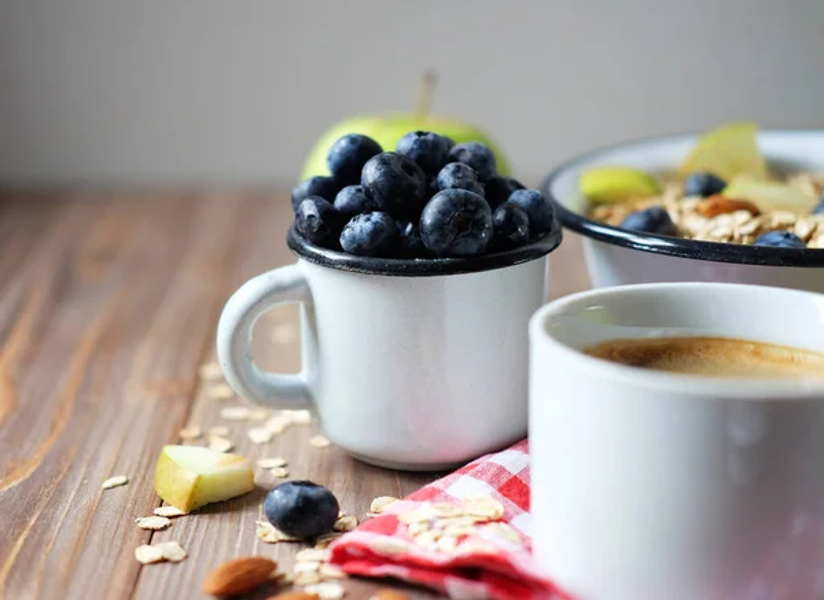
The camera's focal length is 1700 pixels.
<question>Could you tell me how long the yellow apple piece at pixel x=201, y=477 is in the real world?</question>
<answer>23mm</answer>
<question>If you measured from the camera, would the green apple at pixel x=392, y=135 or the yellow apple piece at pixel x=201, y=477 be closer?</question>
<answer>the yellow apple piece</answer>
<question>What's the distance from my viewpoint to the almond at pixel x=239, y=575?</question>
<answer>354mm</answer>
